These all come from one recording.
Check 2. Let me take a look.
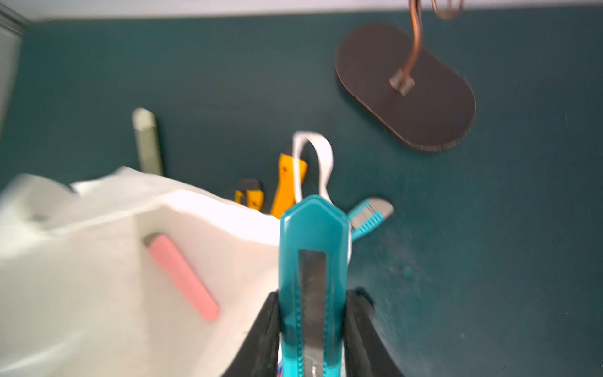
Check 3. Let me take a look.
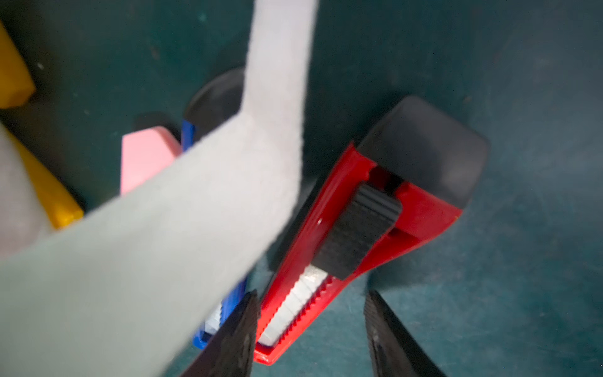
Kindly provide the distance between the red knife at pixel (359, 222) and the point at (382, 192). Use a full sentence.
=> The straight-line distance between the red knife at pixel (359, 222) and the point at (382, 192) is 0.011 metres.
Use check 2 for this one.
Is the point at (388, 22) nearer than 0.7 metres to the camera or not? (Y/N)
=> Y
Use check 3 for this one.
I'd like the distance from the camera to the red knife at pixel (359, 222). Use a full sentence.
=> The red knife at pixel (359, 222) is at a depth of 0.063 metres.
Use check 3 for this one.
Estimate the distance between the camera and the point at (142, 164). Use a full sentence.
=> The point at (142, 164) sits 0.083 metres from the camera.
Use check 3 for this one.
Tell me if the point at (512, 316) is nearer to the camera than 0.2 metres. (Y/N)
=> Y
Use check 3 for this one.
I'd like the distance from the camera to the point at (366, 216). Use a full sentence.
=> By my estimate, the point at (366, 216) is 0.061 metres from the camera.
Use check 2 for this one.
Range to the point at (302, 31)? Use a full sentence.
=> The estimated depth of the point at (302, 31) from the camera is 0.364 metres.
